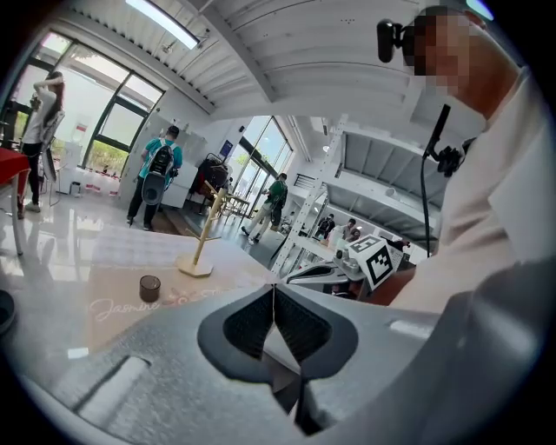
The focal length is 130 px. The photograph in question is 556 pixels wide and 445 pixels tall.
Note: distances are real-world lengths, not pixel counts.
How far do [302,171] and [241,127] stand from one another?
4444 mm

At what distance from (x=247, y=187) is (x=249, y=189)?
6.78 inches

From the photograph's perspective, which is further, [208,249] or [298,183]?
[298,183]

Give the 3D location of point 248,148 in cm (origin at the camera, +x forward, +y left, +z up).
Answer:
(436.0, 105.4, 265.5)

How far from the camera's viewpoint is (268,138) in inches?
196.64

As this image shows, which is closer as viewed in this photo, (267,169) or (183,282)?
(183,282)

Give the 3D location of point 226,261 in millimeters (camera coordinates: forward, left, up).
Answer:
(658, 270, -214)

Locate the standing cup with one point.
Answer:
(150, 288)

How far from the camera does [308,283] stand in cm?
20.5

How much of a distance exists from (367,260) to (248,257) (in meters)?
0.75

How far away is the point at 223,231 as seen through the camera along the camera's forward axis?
2783mm

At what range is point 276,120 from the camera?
480.4 cm

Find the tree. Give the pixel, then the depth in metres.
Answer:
[198, 268], 0.461 metres

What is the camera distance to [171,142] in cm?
148.6

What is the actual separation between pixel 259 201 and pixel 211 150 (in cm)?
330.4

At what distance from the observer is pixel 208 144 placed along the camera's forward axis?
115.44 inches

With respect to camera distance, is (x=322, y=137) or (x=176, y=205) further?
(x=322, y=137)

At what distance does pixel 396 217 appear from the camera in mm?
746

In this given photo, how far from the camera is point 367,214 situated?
103.9cm
